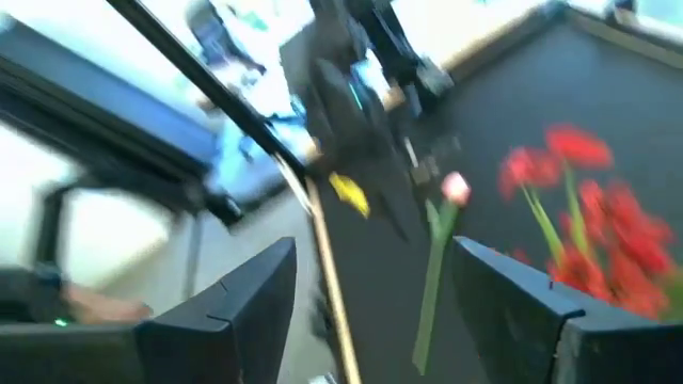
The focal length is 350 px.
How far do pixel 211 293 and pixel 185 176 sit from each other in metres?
3.588

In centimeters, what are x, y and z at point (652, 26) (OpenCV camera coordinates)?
(54.7, -29.9, 61.7)

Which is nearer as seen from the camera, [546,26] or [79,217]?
[546,26]

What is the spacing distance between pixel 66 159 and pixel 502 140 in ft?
10.449

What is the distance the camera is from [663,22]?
0.608 meters

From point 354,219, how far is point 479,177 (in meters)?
0.272

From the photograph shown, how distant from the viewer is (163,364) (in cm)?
4.0

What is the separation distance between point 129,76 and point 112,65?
0.144 m

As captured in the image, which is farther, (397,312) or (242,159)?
(242,159)

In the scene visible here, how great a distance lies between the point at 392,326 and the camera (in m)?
0.571

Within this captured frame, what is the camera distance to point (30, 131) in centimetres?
247.6

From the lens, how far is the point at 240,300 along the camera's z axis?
6.5 cm

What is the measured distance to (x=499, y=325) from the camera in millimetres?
78

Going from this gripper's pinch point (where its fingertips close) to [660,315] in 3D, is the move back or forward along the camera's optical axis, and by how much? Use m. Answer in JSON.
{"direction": "forward", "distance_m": 0.290}

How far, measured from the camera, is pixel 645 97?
55.8cm

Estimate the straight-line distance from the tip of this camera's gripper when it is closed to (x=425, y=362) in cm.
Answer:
47.6

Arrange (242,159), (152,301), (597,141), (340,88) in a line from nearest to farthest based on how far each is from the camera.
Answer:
(340,88) → (597,141) → (152,301) → (242,159)

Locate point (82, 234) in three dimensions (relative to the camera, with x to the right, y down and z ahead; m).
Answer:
(-2.223, 0.349, 2.858)

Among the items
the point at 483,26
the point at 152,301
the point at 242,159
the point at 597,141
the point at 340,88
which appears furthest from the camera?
the point at 242,159

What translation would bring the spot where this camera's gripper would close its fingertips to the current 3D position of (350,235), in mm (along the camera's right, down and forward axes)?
(-6, 73, 632)

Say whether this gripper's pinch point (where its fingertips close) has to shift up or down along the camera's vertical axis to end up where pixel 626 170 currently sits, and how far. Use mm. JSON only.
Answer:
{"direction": "up", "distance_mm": 52}

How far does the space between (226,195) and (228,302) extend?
3.089 feet

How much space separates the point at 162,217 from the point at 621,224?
11.306 feet

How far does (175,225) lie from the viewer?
3108 mm

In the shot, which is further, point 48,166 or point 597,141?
point 48,166

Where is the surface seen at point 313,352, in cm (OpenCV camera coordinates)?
(-16.3, 73.6, 158.3)

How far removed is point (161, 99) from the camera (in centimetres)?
326.5
